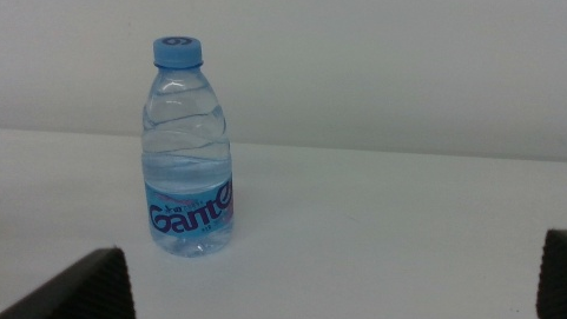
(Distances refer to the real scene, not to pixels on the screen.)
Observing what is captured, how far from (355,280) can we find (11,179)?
0.345 meters

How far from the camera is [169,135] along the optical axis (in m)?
0.392

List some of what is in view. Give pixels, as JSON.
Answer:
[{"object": "water bottle", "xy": [189, 154]}]

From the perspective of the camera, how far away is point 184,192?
1.328ft

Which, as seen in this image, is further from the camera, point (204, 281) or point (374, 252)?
point (374, 252)

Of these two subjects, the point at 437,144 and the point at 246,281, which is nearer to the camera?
the point at 246,281

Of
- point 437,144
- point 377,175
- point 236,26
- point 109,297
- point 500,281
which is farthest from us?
point 437,144

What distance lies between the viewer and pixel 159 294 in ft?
1.282

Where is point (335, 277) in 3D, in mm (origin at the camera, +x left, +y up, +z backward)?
(-40, -91, -413)

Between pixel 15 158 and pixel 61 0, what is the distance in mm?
182

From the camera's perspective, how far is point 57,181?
52.7 centimetres

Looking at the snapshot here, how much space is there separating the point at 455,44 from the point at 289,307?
36.6 centimetres

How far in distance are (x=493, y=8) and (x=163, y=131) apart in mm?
388

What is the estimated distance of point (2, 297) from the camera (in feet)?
1.254

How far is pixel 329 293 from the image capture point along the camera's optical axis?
0.397 m

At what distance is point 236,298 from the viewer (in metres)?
0.390

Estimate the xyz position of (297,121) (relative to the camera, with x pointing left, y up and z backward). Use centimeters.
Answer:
(-1.7, 4.6, -64.8)

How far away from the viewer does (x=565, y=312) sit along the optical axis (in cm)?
10.3
